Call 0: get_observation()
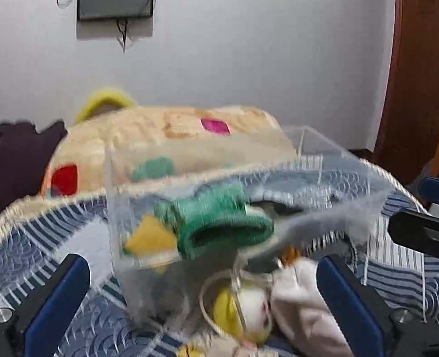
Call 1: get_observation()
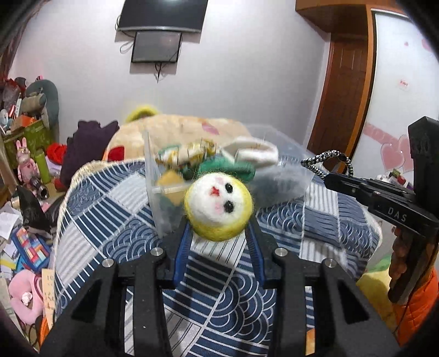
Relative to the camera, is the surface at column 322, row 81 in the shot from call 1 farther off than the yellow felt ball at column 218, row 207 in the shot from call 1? Yes.
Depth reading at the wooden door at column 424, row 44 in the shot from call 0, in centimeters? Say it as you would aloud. One hundred fifty centimetres.
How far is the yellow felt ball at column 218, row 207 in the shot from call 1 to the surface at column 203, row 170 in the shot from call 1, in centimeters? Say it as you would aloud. Six centimetres.
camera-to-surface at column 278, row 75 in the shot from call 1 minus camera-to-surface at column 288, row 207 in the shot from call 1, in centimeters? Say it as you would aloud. One hundred thirty-two centimetres.
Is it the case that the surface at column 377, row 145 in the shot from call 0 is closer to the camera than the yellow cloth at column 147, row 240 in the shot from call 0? No.
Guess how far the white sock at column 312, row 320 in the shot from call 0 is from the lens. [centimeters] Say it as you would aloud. Fifteen centimetres.
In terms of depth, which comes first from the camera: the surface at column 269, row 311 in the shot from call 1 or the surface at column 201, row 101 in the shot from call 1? The surface at column 269, row 311 in the shot from call 1.
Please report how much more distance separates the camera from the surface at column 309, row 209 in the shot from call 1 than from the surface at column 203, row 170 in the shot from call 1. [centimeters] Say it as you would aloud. Ten centimetres.
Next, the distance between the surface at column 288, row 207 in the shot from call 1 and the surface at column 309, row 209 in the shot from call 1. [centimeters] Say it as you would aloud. Four centimetres.
